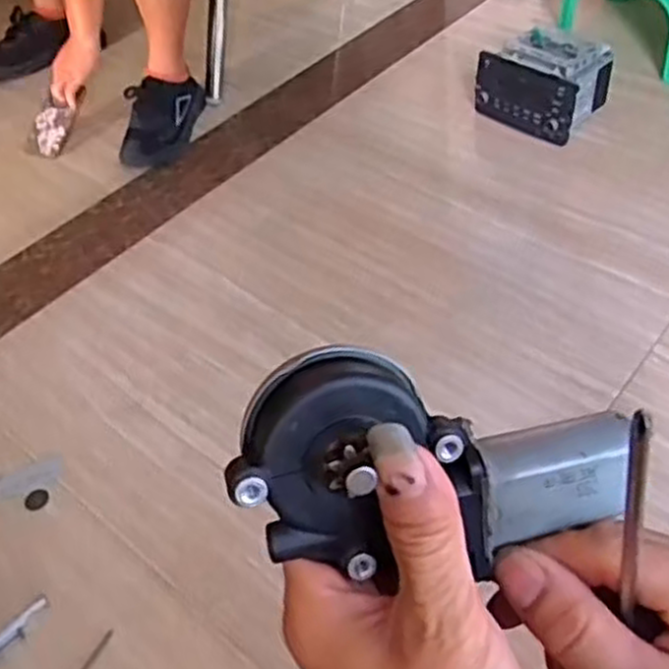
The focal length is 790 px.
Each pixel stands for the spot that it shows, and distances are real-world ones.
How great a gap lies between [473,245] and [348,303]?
8.87 inches

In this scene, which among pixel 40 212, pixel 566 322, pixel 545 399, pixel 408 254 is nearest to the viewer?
pixel 545 399

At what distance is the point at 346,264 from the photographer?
1166 mm

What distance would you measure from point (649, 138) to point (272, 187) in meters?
0.637

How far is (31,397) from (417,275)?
558 millimetres

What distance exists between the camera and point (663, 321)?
1.032 metres

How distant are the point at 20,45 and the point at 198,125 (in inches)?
18.42

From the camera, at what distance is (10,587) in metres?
0.935

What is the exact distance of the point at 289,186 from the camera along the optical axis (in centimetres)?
132.6

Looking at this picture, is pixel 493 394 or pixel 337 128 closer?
pixel 493 394

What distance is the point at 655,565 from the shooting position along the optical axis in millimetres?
259

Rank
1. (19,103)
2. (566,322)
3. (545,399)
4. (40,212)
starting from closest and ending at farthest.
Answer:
(545,399), (566,322), (40,212), (19,103)

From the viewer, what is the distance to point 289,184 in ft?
4.356

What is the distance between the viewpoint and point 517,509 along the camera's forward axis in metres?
0.275

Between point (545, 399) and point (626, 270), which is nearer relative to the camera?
point (545, 399)

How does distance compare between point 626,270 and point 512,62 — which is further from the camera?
point 512,62

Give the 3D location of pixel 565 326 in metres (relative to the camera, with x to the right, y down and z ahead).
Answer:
(0.316, -0.011, 1.064)

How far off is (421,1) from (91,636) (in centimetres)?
140.6

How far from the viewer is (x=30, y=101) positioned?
1554 mm

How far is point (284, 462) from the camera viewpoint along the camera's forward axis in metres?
0.247

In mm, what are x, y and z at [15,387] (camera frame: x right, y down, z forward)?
(-432, 70, 1116)

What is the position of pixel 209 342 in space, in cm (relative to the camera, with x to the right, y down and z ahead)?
(-17.2, 1.0, 111.4)

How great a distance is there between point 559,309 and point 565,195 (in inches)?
9.46
